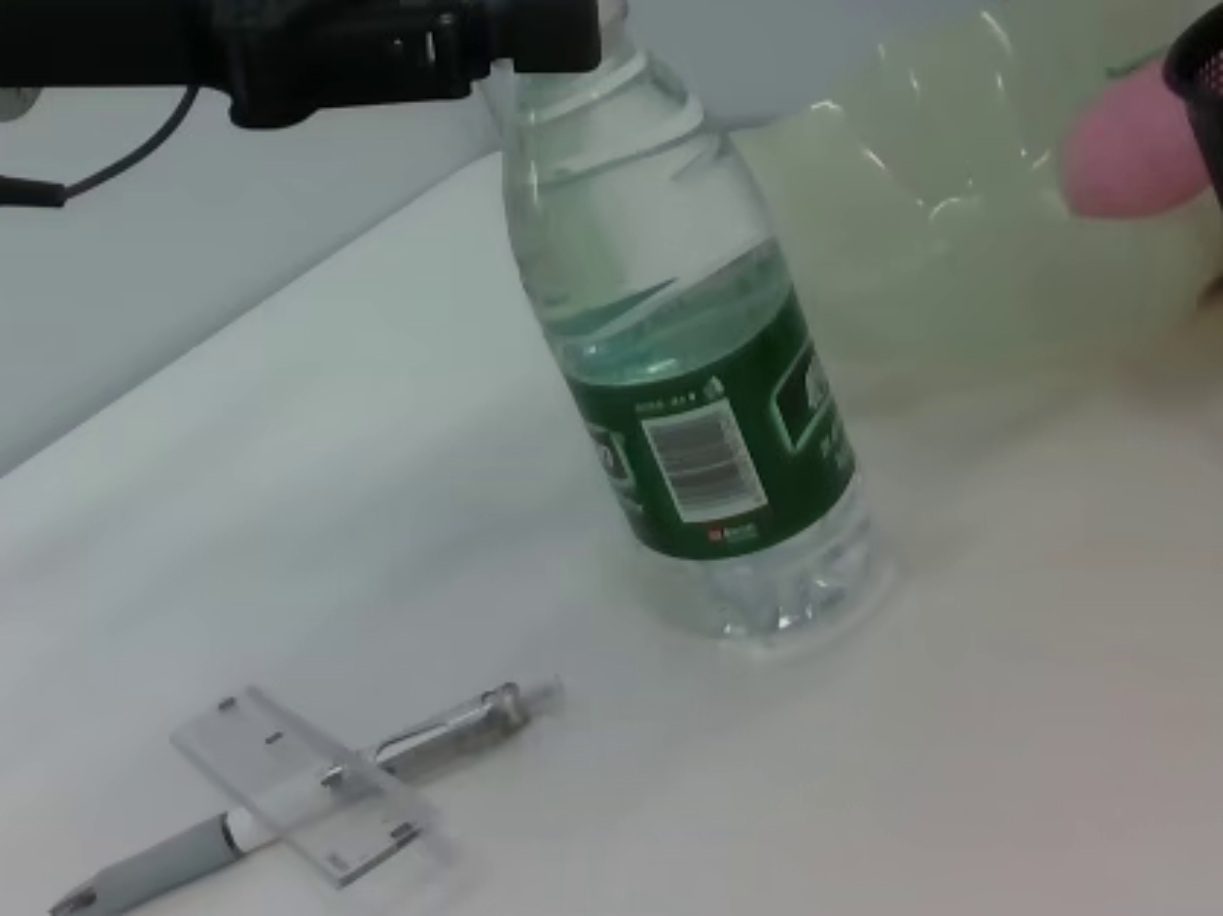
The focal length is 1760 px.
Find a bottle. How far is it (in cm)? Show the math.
Pixel: (652, 264)
Endpoints: (543, 331), (777, 247)
Apparent size = sqrt((777 - 543)**2 + (331 - 247)**2) = 249 px
Real size ~ 5.9 cm
Distance = focal length * real size / apparent size = 1760 * 5.9 / 249 = 41.7 cm
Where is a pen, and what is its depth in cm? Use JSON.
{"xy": [488, 716], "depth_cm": 46.2}
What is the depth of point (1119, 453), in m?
0.446
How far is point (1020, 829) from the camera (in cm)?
34.6
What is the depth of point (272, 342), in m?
0.876
